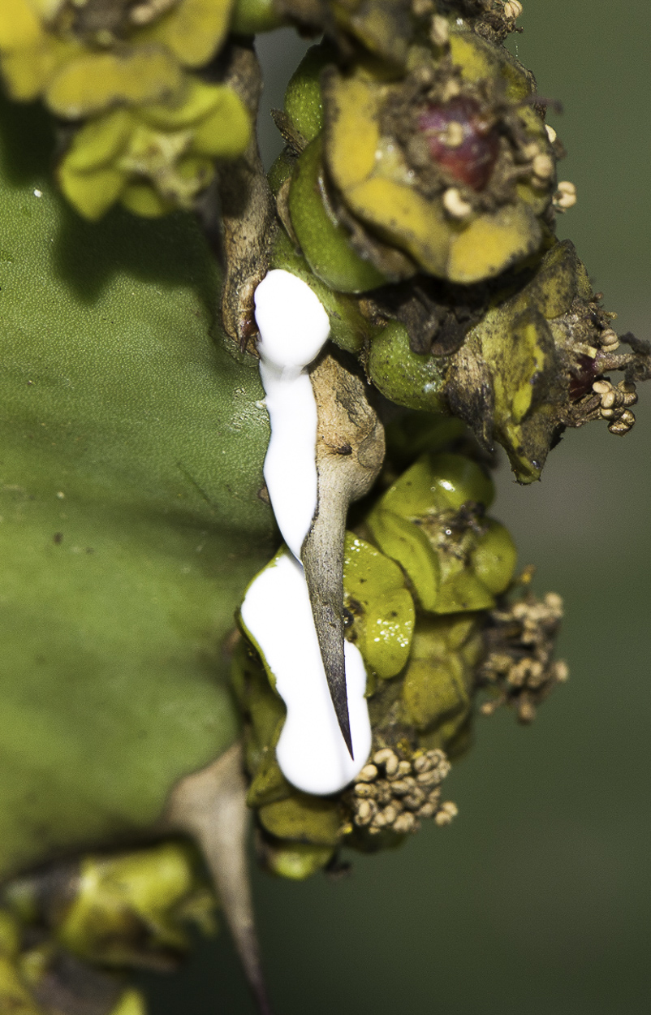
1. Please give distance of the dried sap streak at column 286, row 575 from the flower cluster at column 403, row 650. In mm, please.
4 mm
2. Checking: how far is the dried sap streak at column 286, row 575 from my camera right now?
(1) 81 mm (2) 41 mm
2
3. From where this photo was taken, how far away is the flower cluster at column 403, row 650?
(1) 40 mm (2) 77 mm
1
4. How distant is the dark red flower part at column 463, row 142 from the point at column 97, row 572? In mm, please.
16 mm
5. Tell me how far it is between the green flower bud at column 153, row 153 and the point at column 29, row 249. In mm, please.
7 mm
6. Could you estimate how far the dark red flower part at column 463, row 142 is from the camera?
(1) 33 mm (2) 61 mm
1
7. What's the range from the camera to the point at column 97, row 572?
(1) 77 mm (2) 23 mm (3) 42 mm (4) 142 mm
3
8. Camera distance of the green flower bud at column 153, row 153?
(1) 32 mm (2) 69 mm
1
